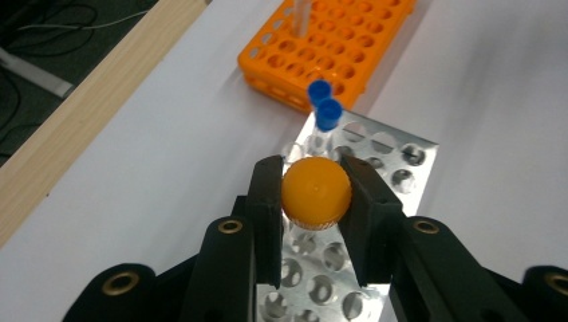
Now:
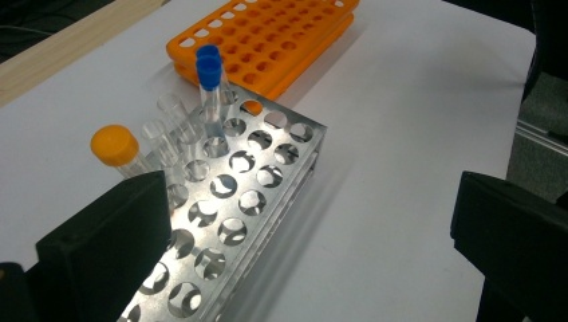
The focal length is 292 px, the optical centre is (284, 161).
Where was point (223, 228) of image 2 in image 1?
hidden
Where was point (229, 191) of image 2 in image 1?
hidden
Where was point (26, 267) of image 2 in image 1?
hidden
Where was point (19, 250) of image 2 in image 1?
hidden
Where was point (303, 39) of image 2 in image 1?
[381, 31]
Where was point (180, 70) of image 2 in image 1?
[250, 81]
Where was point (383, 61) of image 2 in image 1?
[461, 36]
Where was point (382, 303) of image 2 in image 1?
hidden
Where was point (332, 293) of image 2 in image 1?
hidden
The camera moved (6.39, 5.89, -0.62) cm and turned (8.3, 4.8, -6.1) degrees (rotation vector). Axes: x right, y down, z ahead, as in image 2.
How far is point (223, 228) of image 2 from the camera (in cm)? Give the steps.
In image 1: hidden, so can't triangulate
Estimated depth ≈ 18.7 cm
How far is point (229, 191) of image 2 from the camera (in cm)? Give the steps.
In image 1: hidden, so can't triangulate
Estimated depth ≈ 20.1 cm
